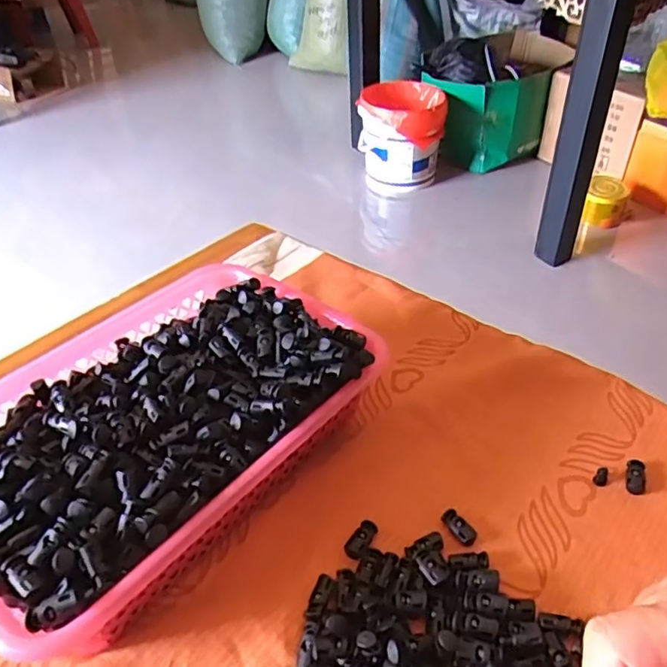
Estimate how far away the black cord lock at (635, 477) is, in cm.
45.9
